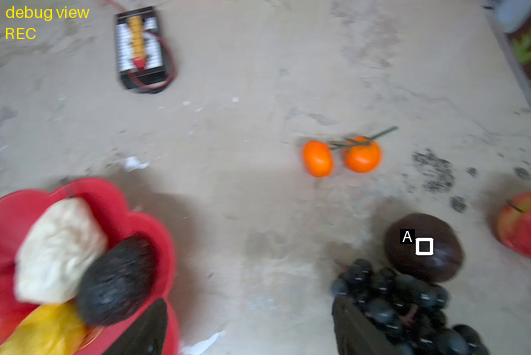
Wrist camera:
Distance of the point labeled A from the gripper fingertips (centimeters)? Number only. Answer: 18.1
